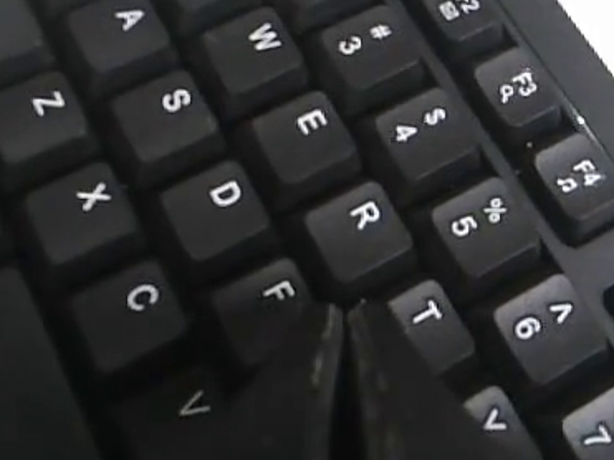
Is the gap between the camera and the surface at (482, 402) smaller than 10 inches? Yes or no?

yes

How far into the scene is the surface at (285, 267), counting from the camera? Don't use digits.

five inches

Estimate the camera's range to the surface at (598, 14). Don't use digits.

seven inches

Compare the depth of the surface at (336, 404) and the surface at (187, 363). Which is farther?

the surface at (187, 363)

Depth estimate for the surface at (389, 141), please. Don't use digits.

five inches

I need to know if the surface at (227, 154) is closer than 8 inches to the camera. Yes or no?

yes

Length of the straight line joining the surface at (187, 363) and the surface at (389, 141)? Don't use digits.

two inches

